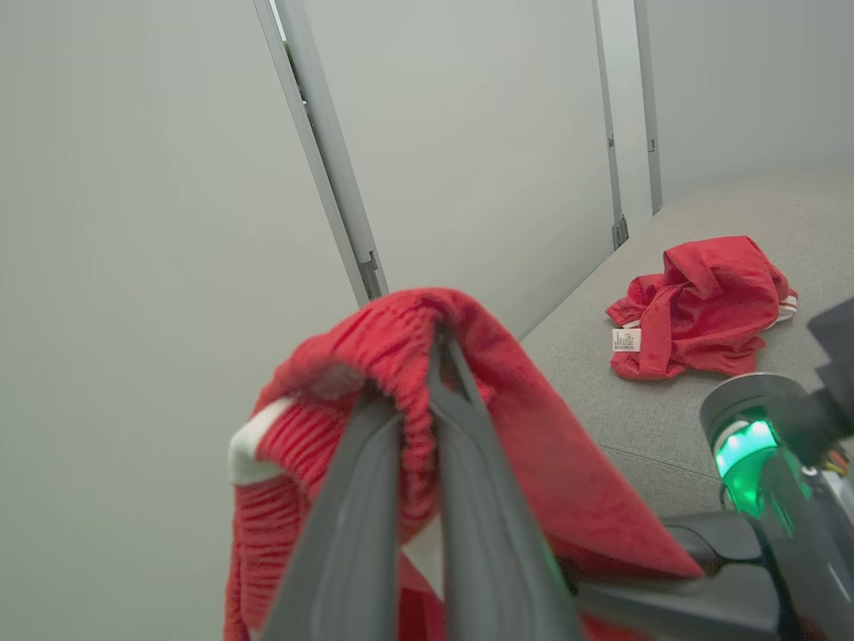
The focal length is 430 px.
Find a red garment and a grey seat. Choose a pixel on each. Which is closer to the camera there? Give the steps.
Red garment: pixel (703, 305), depth ≈ 44.5 cm
Grey seat: pixel (845, 228), depth ≈ 66.1 cm
Compare the depths: 44.5 < 66.1
Closer: red garment
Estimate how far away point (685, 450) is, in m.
0.391
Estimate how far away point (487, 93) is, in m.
0.948
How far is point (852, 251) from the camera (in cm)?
59.1
